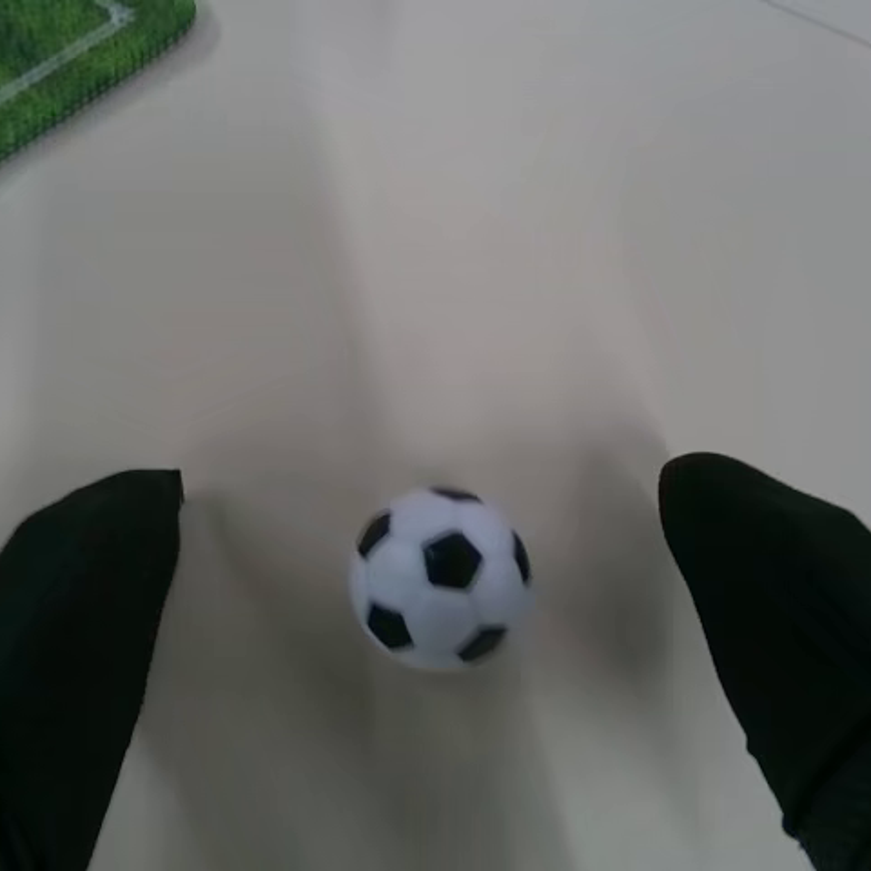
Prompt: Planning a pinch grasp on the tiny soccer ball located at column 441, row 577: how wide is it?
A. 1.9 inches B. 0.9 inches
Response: B.

